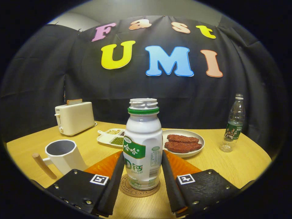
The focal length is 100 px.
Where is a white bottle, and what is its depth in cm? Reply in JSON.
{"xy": [143, 145], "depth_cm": 10.2}
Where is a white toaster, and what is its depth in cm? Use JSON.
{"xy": [74, 118], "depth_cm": 43.7}
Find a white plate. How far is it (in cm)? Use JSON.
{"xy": [190, 152], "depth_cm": 25.7}
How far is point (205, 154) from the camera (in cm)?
25.4
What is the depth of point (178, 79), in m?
0.63
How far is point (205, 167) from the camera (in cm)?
19.3
